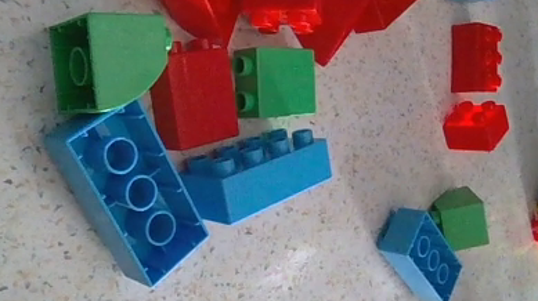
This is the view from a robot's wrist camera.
[request] If the blue lego at pixel column 109, row 155 were turned to face the long blue brick at pixel column 414, row 245, would it be facing to the left or right in the photo?
[reply] right
[request] Suppose the image is cut in two down the middle and only the left piece is saved. Is the long blue brick at pixel column 414, row 245 in the saved piece?
[reply] no
[request] In a left-to-right mirrored copy of this picture, which half holds the green lego at pixel column 109, row 57: left or right?
[reply] right
[request] Compared with the green lego at pixel column 109, row 57, does the long blue brick at pixel column 414, row 245 need the focus ring turned more toward infinity?
[reply] yes
[request] If an editor dragged the two together until they overlapped, respecting occlusion by depth, which of the green lego at pixel column 109, row 57 or the long blue brick at pixel column 414, row 245 would get covered?
[reply] the long blue brick
